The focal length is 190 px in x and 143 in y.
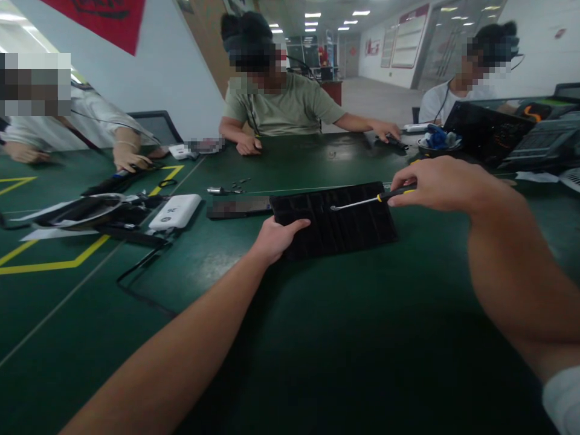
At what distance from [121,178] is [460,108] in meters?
1.313

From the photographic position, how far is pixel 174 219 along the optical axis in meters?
0.523

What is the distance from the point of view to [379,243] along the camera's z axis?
352mm

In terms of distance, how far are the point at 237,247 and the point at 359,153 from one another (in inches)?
29.61

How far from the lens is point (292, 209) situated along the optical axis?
370 millimetres

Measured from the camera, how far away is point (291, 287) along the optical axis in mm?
330

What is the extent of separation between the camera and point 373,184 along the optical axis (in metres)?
0.368

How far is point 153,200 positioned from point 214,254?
0.393 m

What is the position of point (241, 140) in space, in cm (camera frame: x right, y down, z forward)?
(-18.8, -41.6, 82.6)

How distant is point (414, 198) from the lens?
213 mm

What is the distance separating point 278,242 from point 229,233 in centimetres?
18.6

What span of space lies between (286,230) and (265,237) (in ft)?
0.126

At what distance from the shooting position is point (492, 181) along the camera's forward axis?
0.148 m

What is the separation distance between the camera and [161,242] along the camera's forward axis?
488 millimetres

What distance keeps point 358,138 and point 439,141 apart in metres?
0.395

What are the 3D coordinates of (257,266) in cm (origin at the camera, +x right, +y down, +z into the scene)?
(-4.8, 10.4, 31.8)

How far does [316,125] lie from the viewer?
3.561 feet

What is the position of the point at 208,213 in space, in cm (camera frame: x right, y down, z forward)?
(-19.8, -1.3, 53.4)
